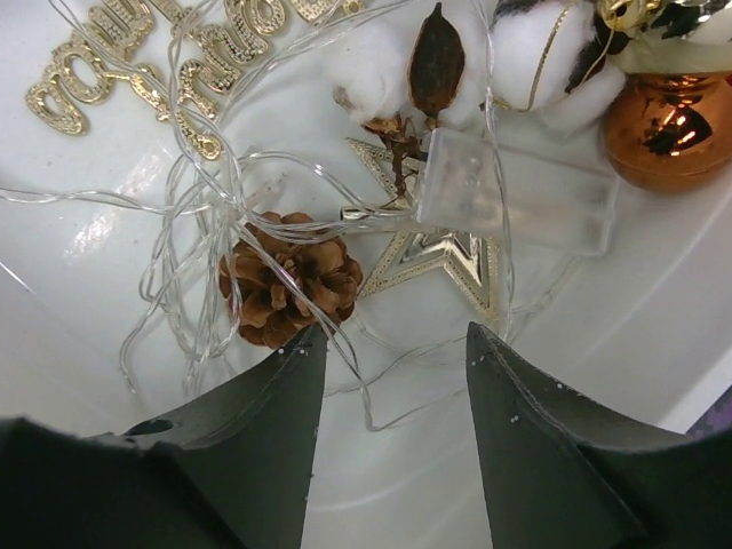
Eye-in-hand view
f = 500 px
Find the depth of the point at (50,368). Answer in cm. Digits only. 17.9
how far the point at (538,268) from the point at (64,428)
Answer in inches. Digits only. 7.0
